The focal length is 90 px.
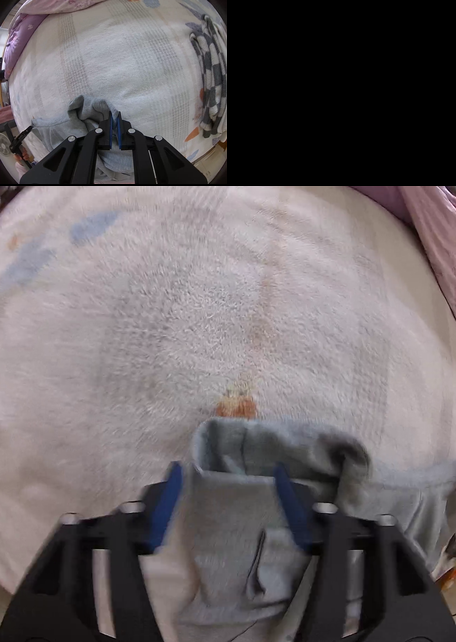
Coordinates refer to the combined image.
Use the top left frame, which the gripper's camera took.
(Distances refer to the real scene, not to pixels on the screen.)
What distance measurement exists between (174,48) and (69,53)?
292 mm

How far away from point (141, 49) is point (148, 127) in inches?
7.69

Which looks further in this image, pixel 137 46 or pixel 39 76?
pixel 39 76

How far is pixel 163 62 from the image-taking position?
18.1 centimetres

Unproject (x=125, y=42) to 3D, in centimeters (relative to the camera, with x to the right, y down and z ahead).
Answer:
(2.9, -12.4, 19.1)

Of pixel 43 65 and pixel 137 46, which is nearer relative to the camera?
pixel 137 46

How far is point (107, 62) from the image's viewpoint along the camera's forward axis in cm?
20.2

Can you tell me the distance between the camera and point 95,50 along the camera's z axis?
0.204 m

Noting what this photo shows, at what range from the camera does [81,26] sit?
20.1 cm

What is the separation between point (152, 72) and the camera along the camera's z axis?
189 millimetres

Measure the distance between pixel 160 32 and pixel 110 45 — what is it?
147 millimetres

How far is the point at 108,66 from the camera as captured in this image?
202 millimetres

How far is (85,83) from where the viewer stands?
0.211m

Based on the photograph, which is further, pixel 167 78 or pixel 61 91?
pixel 61 91

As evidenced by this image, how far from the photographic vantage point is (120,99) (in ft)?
0.651

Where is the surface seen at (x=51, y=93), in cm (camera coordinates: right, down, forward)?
(-20.0, 0.5, 23.2)

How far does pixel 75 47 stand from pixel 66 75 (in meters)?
0.087
